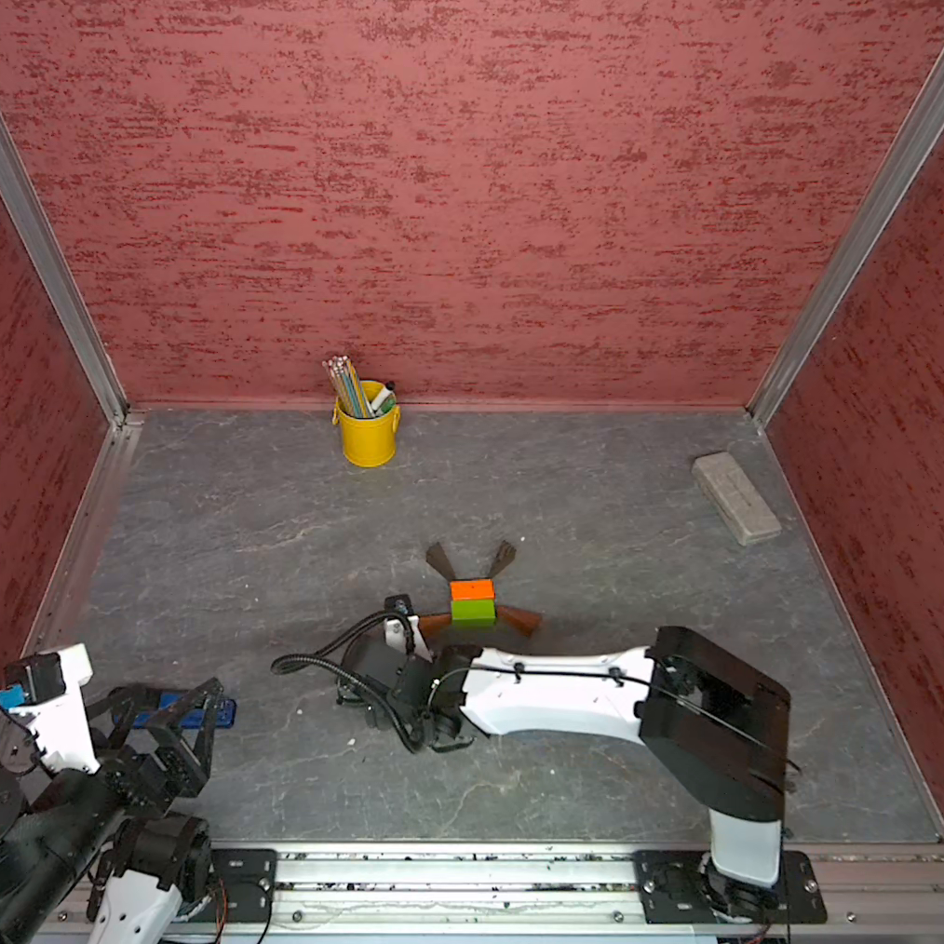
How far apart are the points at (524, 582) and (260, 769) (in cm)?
44.7
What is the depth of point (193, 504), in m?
1.10
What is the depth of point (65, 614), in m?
1.01
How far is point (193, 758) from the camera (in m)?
0.50
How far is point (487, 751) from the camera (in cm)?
85.4
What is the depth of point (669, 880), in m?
0.75
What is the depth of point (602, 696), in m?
0.52
